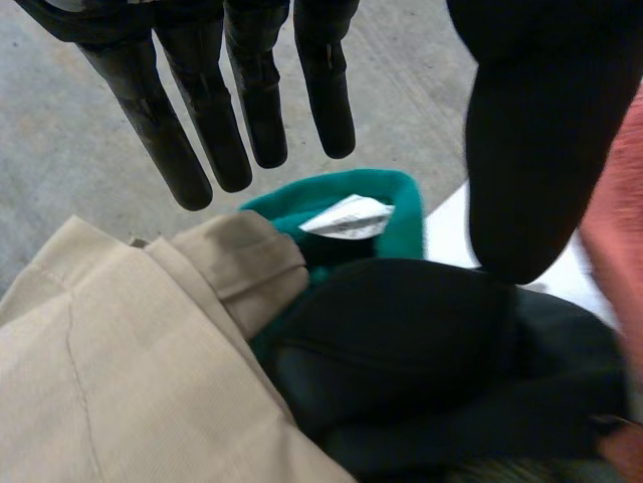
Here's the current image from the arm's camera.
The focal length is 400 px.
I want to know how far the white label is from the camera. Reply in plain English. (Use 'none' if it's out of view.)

202 mm from the camera.

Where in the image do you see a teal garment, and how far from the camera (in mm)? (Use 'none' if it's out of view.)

(391, 216), 190 mm

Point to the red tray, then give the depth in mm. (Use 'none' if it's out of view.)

none

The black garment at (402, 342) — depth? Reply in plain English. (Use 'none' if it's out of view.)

Depth: 132 mm.

